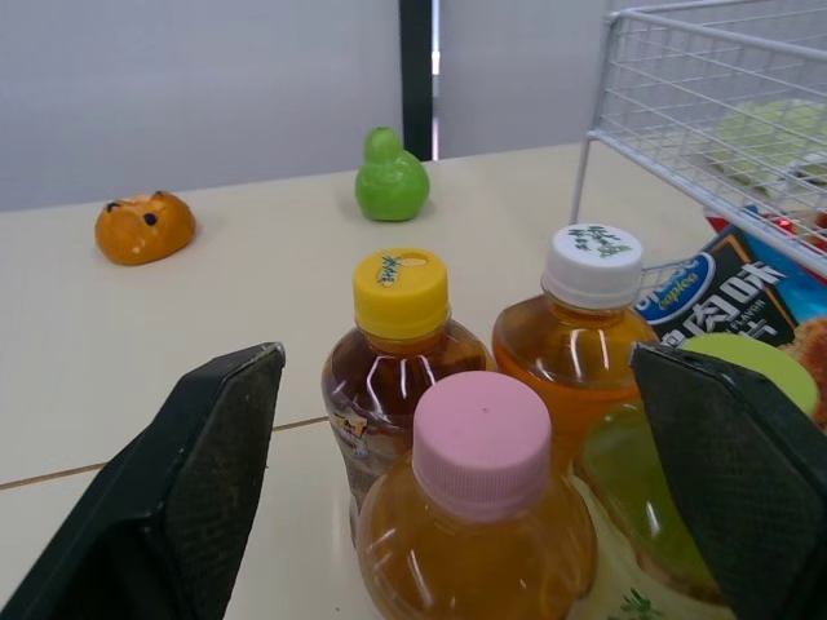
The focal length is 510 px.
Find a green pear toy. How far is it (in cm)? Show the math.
Pixel: (392, 180)
Endpoints: (392, 132), (392, 220)
Span in pixels = 220 - 132 = 88 px
Real span ≈ 8.2 cm
Depth = focal length × real span / span in pixels = 510 × 8.2 / 88 = 47.5 cm
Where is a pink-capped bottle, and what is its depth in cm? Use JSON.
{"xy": [472, 532], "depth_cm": 11.6}
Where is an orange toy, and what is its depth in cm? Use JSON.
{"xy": [142, 229], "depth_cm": 44.4}
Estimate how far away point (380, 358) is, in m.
0.171
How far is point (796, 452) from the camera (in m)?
0.061
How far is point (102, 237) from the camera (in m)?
0.446
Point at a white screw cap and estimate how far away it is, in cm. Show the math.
Pixel: (592, 271)
Endpoints: (547, 257), (641, 276)
Span in pixels = √((641 - 547)² + (276 - 257)²) = 96 px
Real span ≈ 3.0 cm
Depth = focal length × real span / span in pixels = 510 × 3.0 / 96 = 15.9 cm
